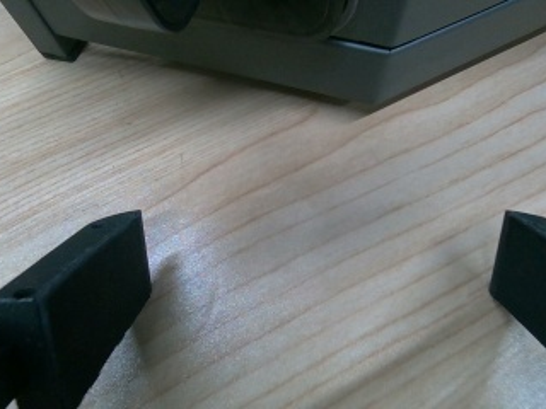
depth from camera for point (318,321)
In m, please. 0.08
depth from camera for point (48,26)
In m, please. 0.11
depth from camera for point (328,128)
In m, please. 0.11
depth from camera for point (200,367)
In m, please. 0.08
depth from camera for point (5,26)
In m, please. 0.12
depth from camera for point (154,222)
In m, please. 0.09
